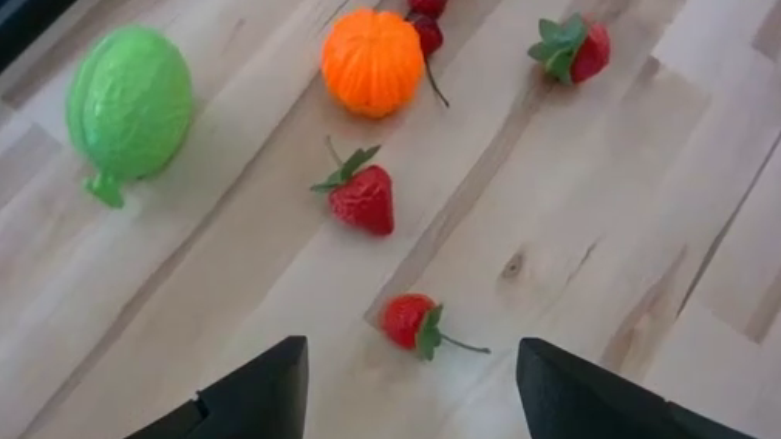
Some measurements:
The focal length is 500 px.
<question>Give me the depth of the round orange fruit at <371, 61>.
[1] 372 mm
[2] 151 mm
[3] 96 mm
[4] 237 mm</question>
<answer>4</answer>
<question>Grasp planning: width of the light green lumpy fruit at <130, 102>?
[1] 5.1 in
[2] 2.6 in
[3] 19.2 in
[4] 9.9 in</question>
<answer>2</answer>
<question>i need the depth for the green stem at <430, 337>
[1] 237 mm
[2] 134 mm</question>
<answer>1</answer>
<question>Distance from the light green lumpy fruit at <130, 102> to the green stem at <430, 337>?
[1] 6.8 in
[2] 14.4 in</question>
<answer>1</answer>
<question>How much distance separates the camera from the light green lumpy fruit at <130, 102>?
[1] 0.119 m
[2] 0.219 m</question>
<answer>2</answer>
